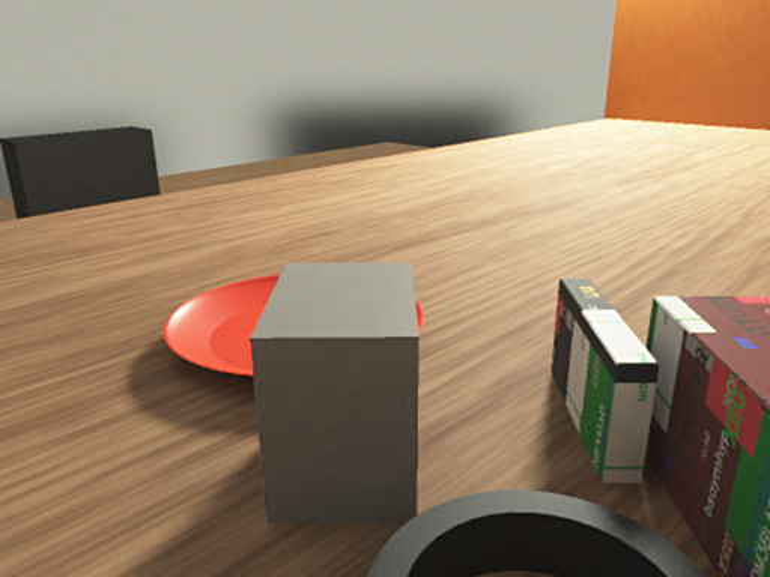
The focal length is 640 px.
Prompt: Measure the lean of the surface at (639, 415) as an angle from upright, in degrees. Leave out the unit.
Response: 0

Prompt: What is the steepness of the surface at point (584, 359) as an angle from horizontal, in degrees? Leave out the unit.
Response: 90

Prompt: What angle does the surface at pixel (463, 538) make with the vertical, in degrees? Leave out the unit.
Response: 0

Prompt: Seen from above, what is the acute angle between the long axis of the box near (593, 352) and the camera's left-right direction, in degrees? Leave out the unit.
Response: 89

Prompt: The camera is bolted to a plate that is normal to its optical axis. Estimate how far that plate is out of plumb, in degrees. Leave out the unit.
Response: 21

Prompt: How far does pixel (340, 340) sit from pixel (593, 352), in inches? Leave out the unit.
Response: 5

